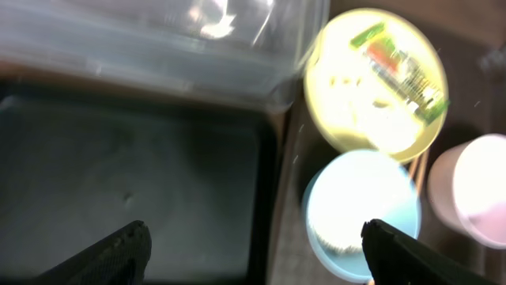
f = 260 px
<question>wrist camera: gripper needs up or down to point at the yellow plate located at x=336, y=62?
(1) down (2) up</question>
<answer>2</answer>
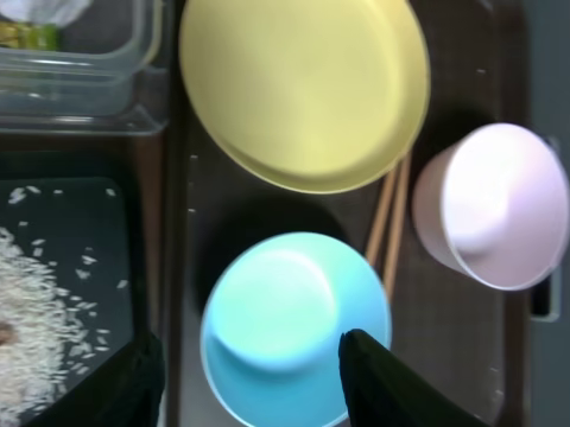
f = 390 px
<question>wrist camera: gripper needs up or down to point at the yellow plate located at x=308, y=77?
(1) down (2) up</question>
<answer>2</answer>
